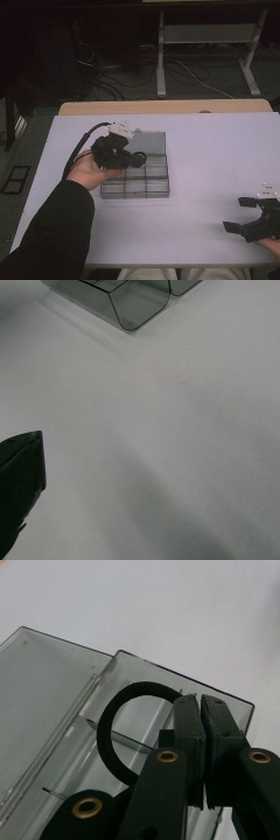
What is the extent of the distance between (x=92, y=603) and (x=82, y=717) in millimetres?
147

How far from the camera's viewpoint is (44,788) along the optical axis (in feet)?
0.701

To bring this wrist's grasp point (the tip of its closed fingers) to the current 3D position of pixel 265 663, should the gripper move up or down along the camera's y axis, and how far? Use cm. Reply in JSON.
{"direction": "up", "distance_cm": 4.8}

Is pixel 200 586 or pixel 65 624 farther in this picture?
pixel 200 586

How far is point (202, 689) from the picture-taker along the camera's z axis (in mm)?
206

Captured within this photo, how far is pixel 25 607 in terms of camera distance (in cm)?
30.7

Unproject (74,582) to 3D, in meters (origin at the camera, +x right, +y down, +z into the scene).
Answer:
(-0.079, -0.144, 0.324)

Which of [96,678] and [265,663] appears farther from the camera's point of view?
[265,663]

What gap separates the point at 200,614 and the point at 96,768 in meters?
0.208

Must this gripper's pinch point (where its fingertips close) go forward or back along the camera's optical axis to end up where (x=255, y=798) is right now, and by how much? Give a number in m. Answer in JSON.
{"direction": "back", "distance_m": 0.054}

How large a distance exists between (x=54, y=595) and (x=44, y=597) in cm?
1.1

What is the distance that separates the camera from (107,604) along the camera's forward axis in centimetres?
30.6

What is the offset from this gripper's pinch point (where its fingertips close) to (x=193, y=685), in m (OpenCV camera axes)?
(0.019, -0.020, 0.097)

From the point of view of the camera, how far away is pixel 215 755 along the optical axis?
0.243 ft

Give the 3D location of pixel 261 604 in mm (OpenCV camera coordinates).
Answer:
(154, -121, 302)

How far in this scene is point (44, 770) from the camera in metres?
0.219

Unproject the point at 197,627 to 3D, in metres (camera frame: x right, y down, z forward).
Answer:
(0.068, -0.085, 0.288)

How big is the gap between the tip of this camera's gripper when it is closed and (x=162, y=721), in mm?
127

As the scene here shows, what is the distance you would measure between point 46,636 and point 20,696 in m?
0.070

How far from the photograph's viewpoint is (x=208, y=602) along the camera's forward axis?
1.003 ft

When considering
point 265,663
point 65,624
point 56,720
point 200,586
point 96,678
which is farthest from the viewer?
point 200,586

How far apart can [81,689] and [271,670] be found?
7.86 inches

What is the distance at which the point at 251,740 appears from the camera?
0.739 ft

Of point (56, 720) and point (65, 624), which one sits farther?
point (65, 624)

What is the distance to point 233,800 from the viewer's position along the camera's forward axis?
74 millimetres

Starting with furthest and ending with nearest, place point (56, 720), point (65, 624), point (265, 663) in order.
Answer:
point (65, 624) → point (265, 663) → point (56, 720)

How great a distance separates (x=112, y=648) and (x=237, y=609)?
161 mm
